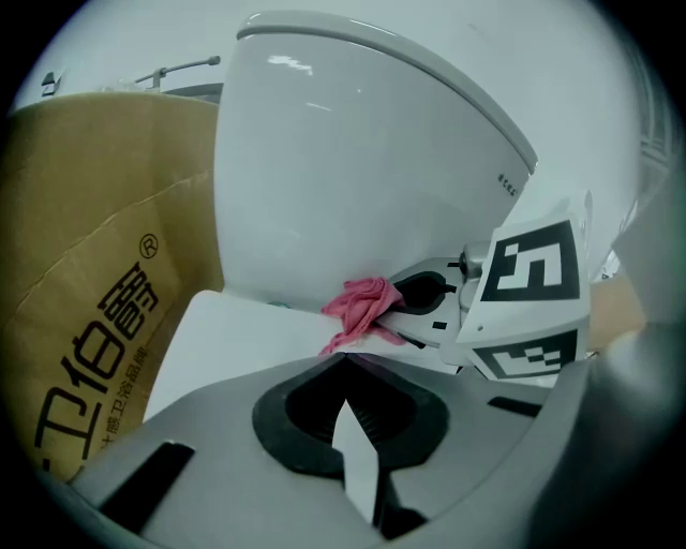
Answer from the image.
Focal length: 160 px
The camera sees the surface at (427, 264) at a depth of seventeen centimetres.
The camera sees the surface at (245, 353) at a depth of fourteen centimetres.
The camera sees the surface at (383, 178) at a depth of thirteen centimetres.
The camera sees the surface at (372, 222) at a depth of sixteen centimetres.
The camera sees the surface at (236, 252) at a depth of eighteen centimetres.
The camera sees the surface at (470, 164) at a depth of twelve centimetres.
